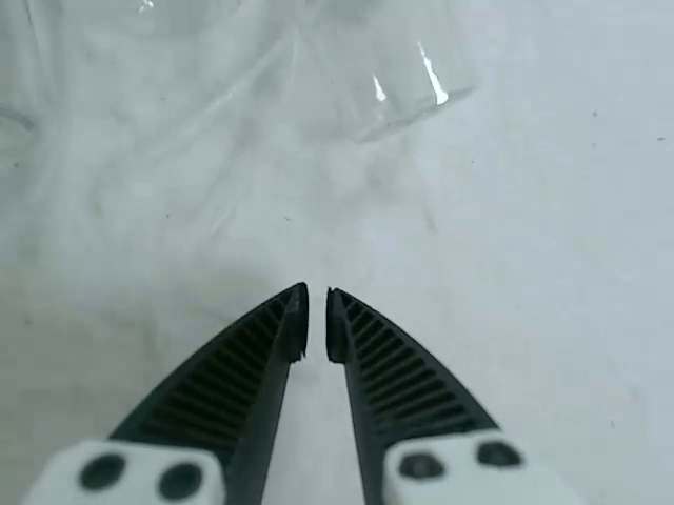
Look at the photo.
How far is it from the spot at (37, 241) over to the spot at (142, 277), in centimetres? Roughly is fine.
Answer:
A string stretched from the spot at (37, 241) to the spot at (142, 277) would measure 3 centimetres.
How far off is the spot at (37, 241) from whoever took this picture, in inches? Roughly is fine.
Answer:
Looking through the camera, the spot at (37, 241) is about 5 inches away.
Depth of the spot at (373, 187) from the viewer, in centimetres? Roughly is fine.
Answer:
The distance between the lens and the spot at (373, 187) is 16 centimetres.
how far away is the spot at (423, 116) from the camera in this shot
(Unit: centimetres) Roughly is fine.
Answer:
Measured from the camera, the spot at (423, 116) is 17 centimetres away.
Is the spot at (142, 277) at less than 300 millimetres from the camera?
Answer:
yes
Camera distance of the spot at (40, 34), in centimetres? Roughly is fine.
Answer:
Along the camera's viewing axis, the spot at (40, 34) is 15 centimetres out.
